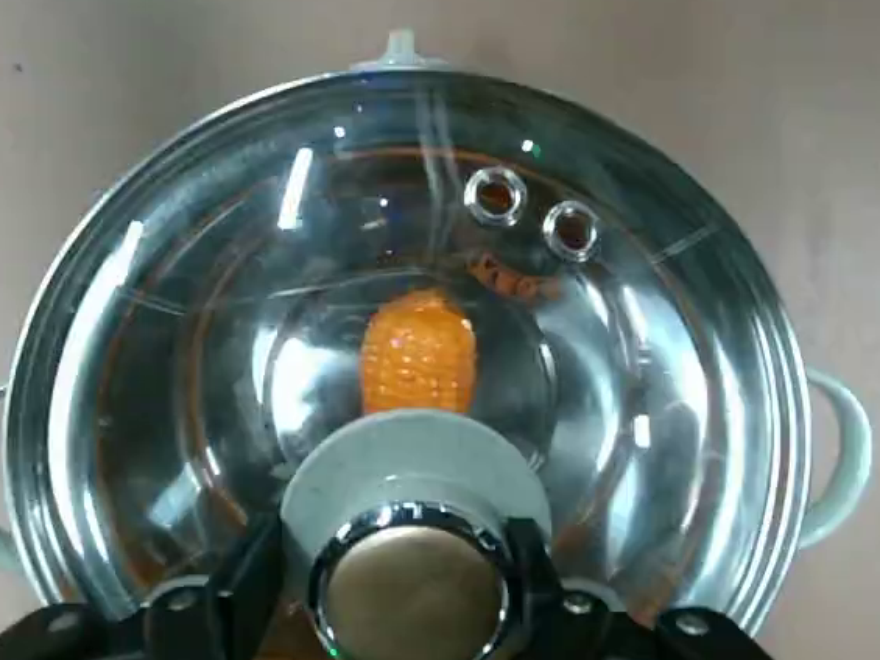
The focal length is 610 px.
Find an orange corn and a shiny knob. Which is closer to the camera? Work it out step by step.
Orange corn: pixel (418, 352), depth ~ 20.7 cm
Shiny knob: pixel (415, 589), depth ~ 13.0 cm
Compare the depths: 13.0 < 20.7
Answer: shiny knob
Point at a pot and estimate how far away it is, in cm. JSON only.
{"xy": [844, 441], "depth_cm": 20.8}
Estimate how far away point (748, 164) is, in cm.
29.6
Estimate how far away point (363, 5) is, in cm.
27.5
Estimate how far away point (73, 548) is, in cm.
18.7
